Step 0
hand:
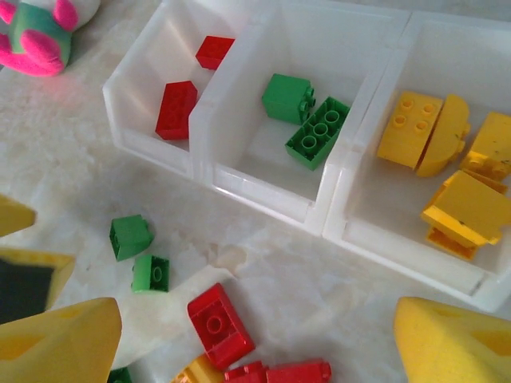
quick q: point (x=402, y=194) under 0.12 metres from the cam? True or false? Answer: false
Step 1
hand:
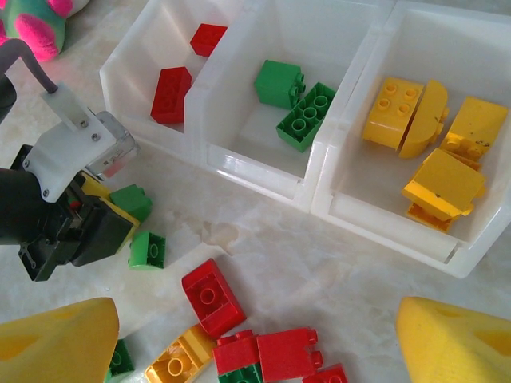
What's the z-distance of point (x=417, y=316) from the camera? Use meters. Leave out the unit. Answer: 0.083
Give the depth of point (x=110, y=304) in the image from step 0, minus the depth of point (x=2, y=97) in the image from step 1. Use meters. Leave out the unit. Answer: -0.080
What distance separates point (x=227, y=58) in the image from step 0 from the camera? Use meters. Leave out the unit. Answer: 0.273
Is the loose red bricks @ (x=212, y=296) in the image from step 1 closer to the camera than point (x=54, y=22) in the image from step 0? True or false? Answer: true
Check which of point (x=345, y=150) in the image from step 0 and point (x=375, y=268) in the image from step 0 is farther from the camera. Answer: point (x=375, y=268) in the image from step 0
